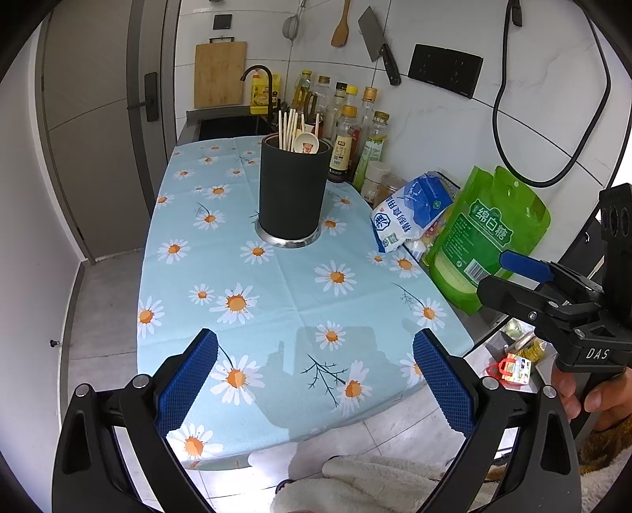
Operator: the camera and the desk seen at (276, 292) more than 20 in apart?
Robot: nope
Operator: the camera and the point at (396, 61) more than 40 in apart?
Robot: nope
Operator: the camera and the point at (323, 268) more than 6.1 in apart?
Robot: yep
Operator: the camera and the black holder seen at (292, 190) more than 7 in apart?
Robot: yep
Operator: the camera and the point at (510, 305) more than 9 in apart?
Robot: nope
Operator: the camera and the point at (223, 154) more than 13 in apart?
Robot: yep
